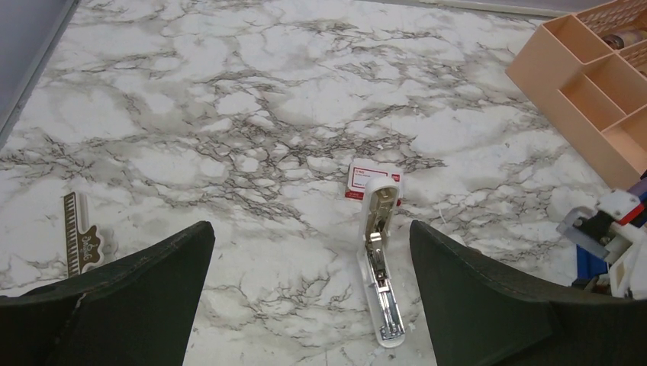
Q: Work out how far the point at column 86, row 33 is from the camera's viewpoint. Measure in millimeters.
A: roughly 480 mm
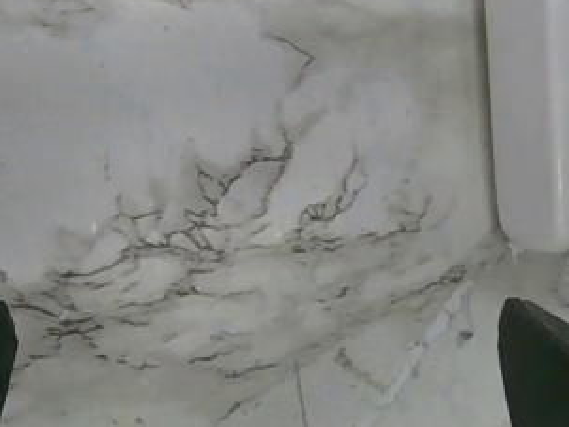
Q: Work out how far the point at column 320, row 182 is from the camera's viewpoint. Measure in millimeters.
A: roughly 254 mm
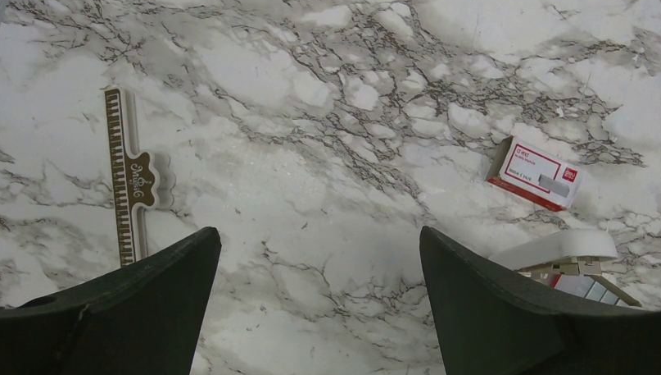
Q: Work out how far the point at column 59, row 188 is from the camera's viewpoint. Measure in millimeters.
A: roughly 281 mm
